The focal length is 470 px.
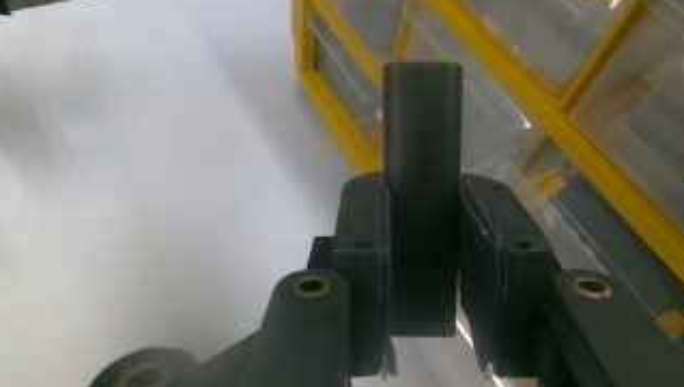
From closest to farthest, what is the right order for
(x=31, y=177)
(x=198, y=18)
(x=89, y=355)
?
(x=89, y=355), (x=31, y=177), (x=198, y=18)

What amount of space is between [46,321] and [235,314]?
0.436ft

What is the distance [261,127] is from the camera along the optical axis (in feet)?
1.52

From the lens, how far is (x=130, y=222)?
15.83 inches

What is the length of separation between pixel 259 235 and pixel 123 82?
0.724 feet

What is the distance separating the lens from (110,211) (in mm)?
405

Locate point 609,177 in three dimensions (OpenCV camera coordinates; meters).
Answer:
(0.119, -0.007, 0.197)

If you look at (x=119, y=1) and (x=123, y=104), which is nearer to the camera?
(x=123, y=104)

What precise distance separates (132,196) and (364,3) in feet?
0.83

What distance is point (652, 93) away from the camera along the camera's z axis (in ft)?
0.56

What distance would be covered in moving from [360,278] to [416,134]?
0.04 meters

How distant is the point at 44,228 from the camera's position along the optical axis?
0.39 meters

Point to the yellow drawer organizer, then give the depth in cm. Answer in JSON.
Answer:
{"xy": [611, 87], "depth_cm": 18.3}

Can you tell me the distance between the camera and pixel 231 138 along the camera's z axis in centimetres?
45.4

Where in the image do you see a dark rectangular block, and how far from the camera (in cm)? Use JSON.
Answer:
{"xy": [420, 192], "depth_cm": 9.7}

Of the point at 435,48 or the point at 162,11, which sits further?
the point at 162,11

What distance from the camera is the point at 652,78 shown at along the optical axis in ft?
0.55

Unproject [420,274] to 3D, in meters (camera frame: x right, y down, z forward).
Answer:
(0.017, 0.017, 0.097)

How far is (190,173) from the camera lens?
43.1 centimetres
